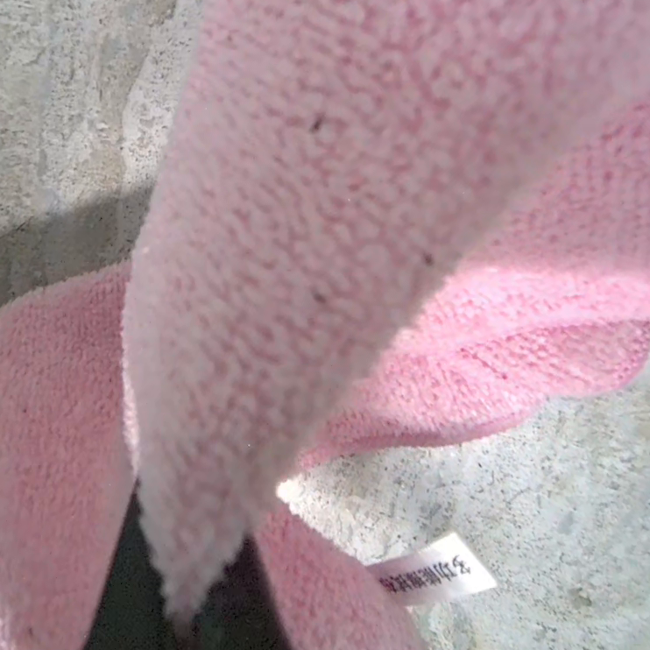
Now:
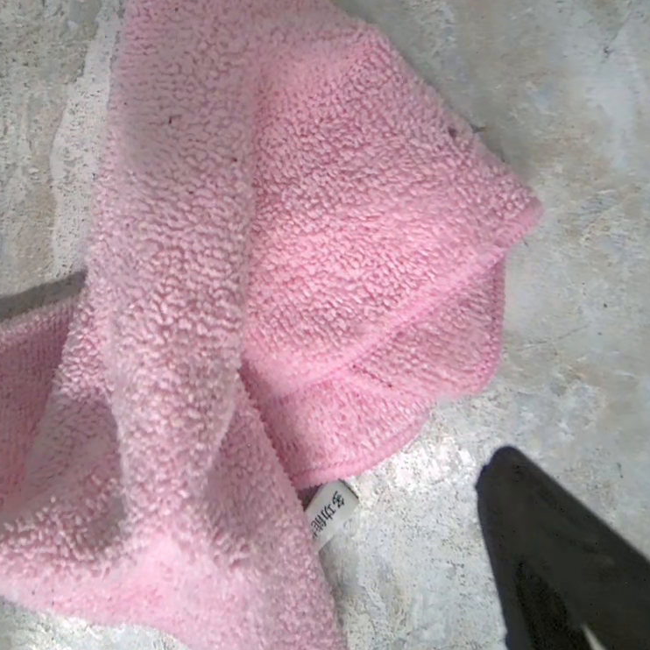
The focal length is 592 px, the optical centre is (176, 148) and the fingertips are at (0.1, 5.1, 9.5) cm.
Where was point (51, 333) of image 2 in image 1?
[93, 307]
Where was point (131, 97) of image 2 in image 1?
[255, 63]
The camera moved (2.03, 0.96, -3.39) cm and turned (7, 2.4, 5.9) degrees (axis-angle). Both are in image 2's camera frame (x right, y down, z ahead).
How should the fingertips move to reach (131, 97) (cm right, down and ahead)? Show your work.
In image 1: (255, 63)
Lens distortion: small
With the camera's turn undone = (255, 63) rotated by (-7, -2.4, -5.9) degrees = (224, 130)
Shift in x = 224 - 131 = 93 px
Pixels from centre = 224 - 176 = 48 px
Depth = (focal length * move right - pixels from centre * move ahead) / shift = (592 * 2.03 - 48 * (-3.39)) / 93 = (1201.76 - (-162.72)) / 93 = 1364.48 / 93 = 14.7 cm
Right of the camera = (x - centre x) * depth / focal length = (131 - 176) * 14.7 / 592 = -1.1 cm
Down from the camera = (y - centre y) * depth / focal length = (97 - 148) * 14.7 / 592 = -1.3 cm
From the fingertips = (right, down, depth) - fingertips = (-1.1, -1.3, 14.7) - (0.1, 5.1, 9.5) = (-1.2, -6.4, 5.2) cm
If I closed now, would that point be between the fingertips? no
